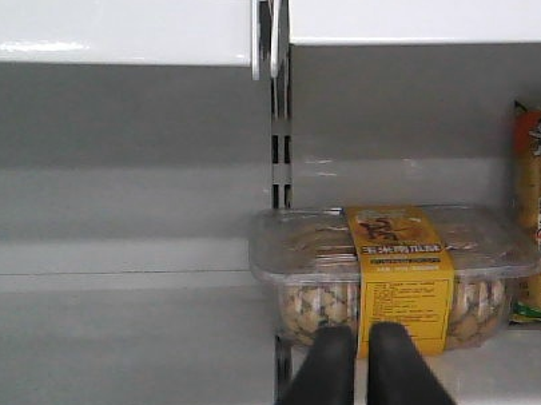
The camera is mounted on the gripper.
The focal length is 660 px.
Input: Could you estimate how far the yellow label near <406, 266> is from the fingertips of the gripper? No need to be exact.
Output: 15 inches
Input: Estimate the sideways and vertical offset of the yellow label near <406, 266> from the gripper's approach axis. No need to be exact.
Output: right by 2 inches, then down by 6 inches
